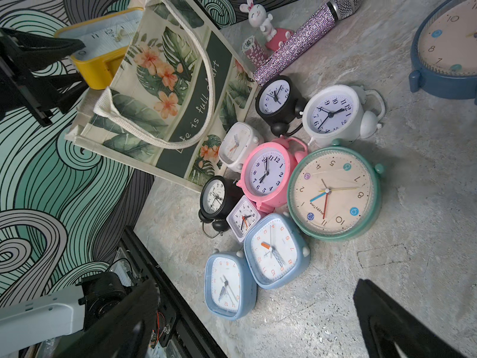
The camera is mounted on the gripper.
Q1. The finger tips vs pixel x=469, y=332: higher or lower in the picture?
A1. higher

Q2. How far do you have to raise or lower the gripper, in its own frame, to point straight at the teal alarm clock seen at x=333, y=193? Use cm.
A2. down 5.7 centimetres

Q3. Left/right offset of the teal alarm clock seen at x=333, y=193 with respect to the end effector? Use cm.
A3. right 11.3 centimetres

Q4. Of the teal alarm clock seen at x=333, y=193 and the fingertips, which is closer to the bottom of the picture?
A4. the fingertips

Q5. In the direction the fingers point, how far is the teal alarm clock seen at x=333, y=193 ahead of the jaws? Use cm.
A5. 18.2 centimetres

